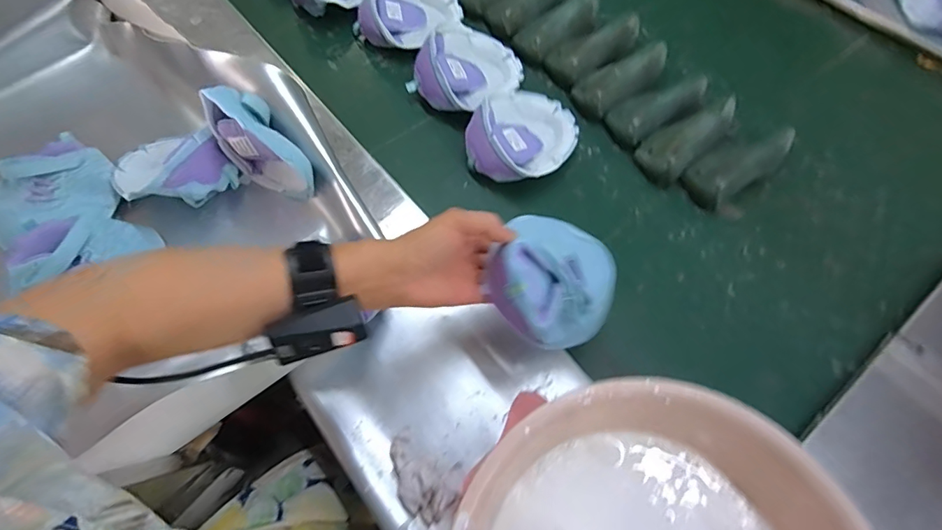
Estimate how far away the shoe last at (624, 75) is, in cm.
72.0
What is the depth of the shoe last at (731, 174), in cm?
64.7
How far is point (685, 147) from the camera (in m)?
0.650
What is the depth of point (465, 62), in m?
0.685
